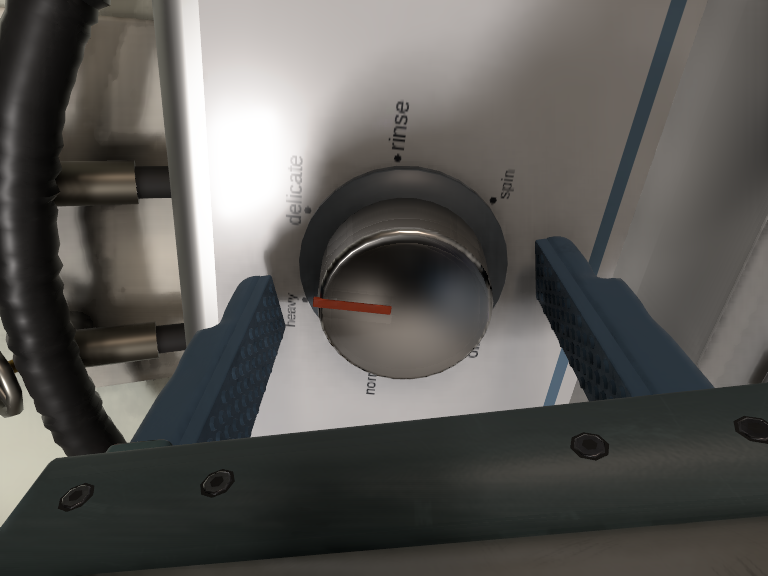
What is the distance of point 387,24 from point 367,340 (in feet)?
0.290

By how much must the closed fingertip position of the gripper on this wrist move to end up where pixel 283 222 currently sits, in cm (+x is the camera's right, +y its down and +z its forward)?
(-3.9, -2.0, 0.5)

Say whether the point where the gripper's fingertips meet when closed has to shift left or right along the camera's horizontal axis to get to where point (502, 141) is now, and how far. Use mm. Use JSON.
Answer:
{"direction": "right", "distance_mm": 29}

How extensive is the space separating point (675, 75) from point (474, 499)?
0.139 meters

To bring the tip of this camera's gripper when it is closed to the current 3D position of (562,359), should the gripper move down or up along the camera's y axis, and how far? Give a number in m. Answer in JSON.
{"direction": "down", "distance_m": 0.028}

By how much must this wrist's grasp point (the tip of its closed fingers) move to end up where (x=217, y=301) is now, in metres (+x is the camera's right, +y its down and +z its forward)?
(-0.065, 0.006, 0.019)

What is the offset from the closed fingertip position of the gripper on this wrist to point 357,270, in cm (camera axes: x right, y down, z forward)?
(-1.4, -0.4, -2.1)

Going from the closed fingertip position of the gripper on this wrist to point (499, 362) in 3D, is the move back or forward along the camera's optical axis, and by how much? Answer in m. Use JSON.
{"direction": "forward", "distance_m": 0.031}

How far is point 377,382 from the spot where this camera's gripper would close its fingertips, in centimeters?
5.2

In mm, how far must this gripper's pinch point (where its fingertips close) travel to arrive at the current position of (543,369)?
70

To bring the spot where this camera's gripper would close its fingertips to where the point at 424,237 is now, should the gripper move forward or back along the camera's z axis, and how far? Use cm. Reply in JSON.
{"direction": "back", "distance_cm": 2.5}

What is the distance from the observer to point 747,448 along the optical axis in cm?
6.4

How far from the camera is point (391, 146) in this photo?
0.157m

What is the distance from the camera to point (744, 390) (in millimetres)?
72

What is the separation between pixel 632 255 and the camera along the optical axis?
0.175m

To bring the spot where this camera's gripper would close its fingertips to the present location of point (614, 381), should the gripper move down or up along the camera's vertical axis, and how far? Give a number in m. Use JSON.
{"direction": "down", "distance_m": 0.019}

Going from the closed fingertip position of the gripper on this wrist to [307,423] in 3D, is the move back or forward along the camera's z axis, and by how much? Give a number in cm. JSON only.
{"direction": "forward", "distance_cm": 4.6}

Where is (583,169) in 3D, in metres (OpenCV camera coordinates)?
(0.061, -0.036, 0.160)

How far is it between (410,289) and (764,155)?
11.9cm

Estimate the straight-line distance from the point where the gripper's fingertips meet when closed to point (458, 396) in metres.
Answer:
0.062
